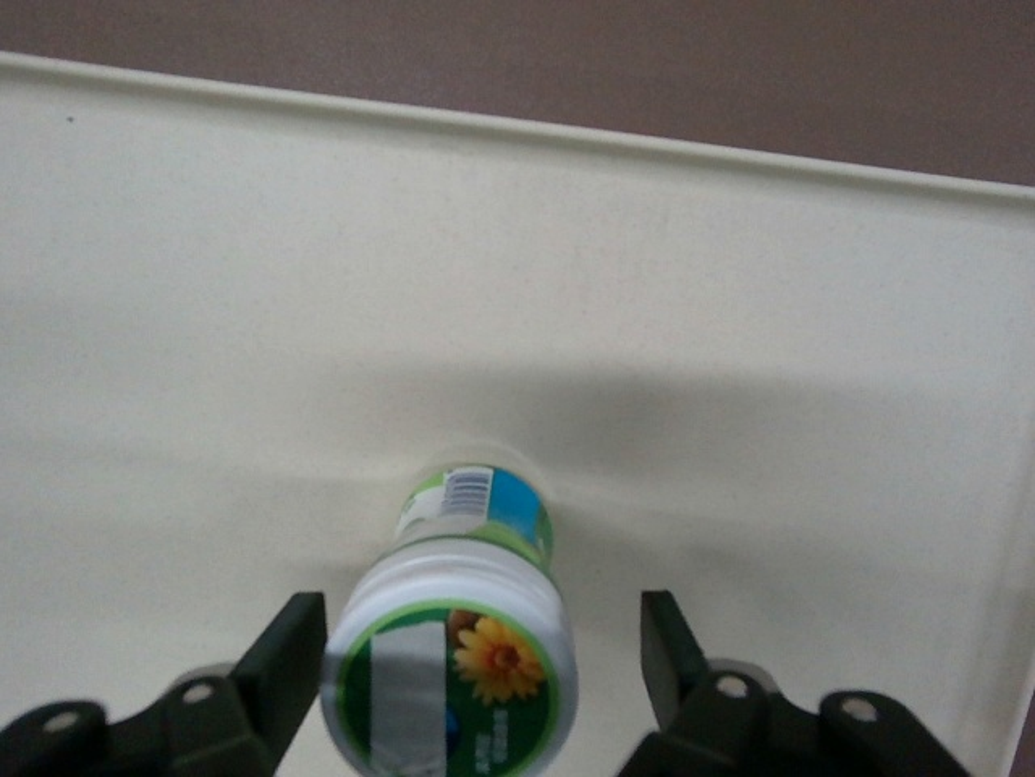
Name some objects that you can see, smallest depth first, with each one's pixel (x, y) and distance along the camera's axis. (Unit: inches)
1. white plastic bottle: [453, 656]; 4.8 in
2. white tray: [789, 399]; 8.0 in

